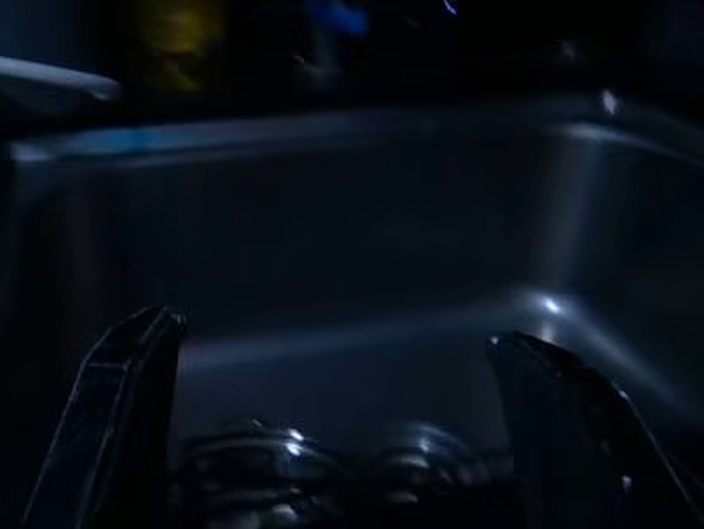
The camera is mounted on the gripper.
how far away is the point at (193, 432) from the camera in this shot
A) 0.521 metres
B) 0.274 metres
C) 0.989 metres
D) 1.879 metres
A)
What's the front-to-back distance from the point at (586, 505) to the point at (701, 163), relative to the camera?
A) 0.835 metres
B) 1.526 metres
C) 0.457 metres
C)
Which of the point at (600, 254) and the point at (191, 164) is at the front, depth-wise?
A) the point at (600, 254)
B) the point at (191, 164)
B)
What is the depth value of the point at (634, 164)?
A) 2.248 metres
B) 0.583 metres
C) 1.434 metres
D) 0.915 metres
B)
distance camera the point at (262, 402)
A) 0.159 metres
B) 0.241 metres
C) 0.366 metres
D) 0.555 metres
D)
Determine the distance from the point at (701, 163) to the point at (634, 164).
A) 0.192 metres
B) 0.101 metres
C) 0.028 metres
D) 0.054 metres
D)
